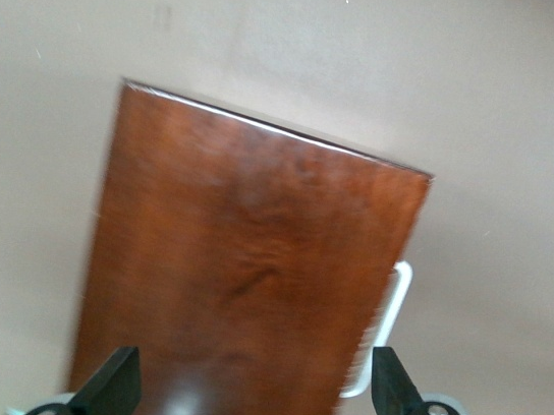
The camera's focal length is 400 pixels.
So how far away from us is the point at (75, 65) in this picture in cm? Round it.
around 50 centimetres
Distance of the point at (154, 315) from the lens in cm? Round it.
around 35 centimetres
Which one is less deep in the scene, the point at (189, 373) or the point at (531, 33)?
the point at (189, 373)
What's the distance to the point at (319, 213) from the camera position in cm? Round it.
around 32 centimetres
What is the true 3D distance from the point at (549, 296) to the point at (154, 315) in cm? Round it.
around 54 centimetres
